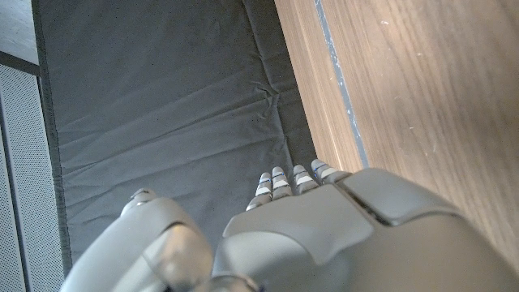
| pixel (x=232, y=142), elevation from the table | 22.5 centimetres |
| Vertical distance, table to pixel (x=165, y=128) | 42.5 centimetres |
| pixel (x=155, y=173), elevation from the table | 48.7 centimetres |
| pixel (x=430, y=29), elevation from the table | 0.0 centimetres |
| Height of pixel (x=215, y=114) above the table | 25.4 centimetres |
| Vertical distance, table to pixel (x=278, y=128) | 8.3 centimetres |
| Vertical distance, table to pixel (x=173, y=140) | 40.6 centimetres |
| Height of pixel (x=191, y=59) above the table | 29.2 centimetres |
